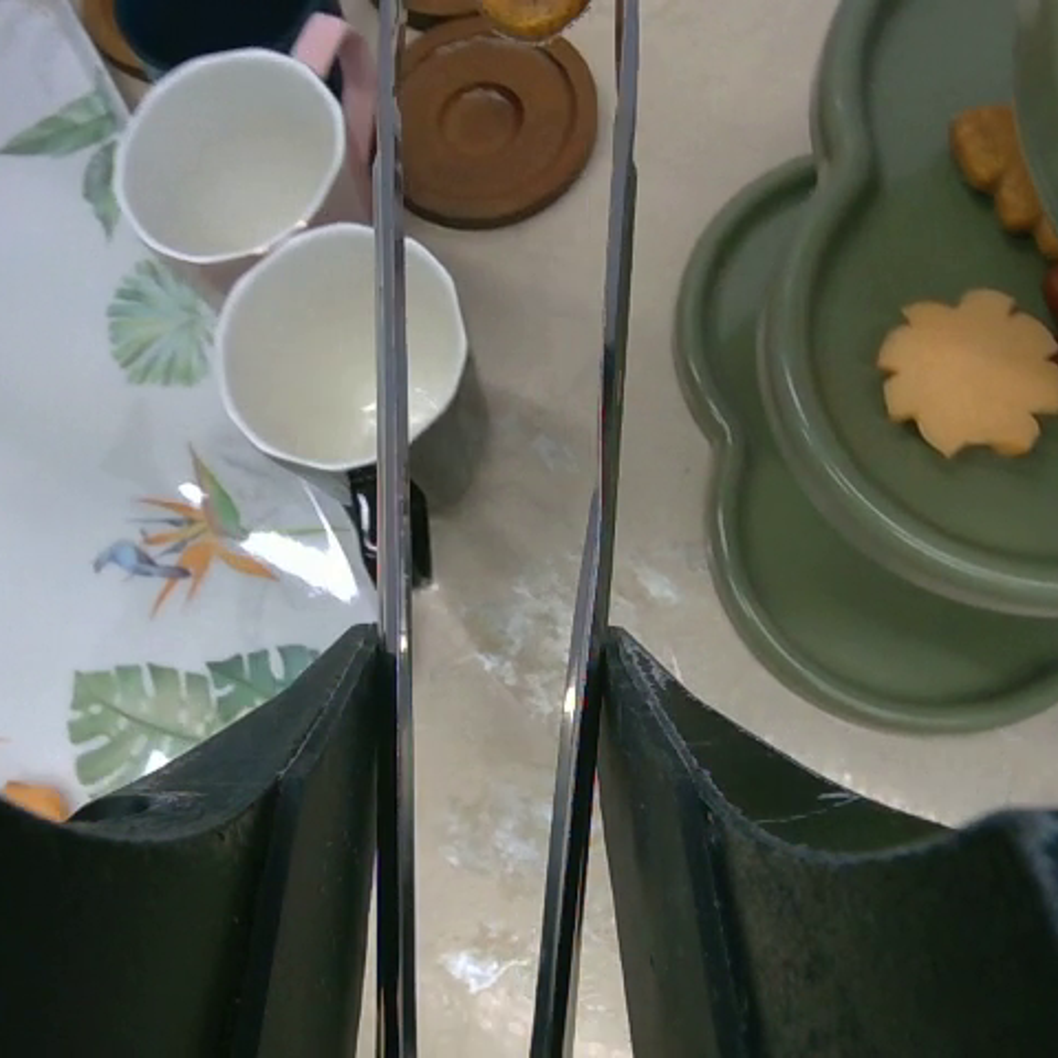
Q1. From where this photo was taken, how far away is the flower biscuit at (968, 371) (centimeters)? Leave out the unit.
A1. 21.8

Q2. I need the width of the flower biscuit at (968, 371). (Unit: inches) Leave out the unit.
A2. 1.7

